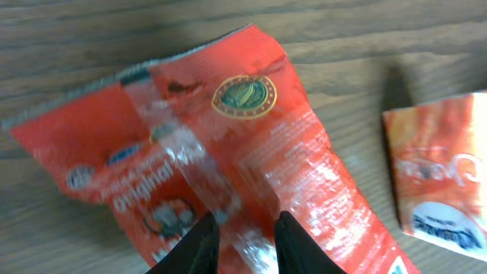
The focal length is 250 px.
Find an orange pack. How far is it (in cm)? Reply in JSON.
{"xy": [437, 135], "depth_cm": 11.9}
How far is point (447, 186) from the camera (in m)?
0.12
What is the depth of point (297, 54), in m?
0.14
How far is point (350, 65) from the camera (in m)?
0.15
